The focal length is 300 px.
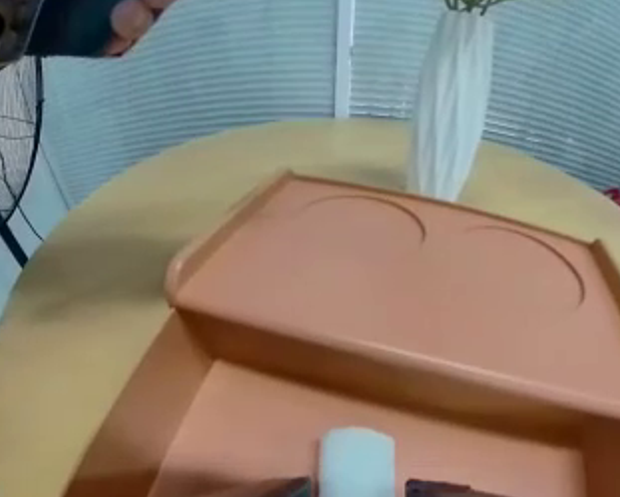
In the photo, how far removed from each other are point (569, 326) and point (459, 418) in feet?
0.249

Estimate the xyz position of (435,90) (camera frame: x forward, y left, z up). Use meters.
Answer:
(0.261, -0.109, 0.150)

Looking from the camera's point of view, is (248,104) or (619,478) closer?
(619,478)

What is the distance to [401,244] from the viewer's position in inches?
6.76

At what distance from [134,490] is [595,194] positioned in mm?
833

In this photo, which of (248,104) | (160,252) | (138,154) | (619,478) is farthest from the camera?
(138,154)

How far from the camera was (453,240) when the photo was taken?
0.174 metres

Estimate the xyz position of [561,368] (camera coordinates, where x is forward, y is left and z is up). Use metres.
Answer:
(0.094, -0.106, -0.045)

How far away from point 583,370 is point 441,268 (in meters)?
0.087

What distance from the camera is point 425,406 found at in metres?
0.135

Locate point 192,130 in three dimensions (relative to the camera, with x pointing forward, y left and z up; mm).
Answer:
(921, 357, 365)

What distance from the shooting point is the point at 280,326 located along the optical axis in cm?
12.5

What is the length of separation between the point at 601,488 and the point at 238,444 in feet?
0.647

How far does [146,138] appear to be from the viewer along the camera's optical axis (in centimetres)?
94.0

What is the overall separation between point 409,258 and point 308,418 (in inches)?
4.11

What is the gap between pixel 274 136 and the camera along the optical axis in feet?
2.213

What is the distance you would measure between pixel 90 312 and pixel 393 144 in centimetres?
57.2

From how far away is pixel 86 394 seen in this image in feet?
0.540

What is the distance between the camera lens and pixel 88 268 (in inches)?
11.52

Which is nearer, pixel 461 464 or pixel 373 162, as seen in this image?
pixel 461 464

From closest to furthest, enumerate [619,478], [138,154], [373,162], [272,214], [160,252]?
[619,478] → [272,214] → [160,252] → [373,162] → [138,154]

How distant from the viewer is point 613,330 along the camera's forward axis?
10.7cm

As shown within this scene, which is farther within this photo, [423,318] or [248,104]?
[248,104]
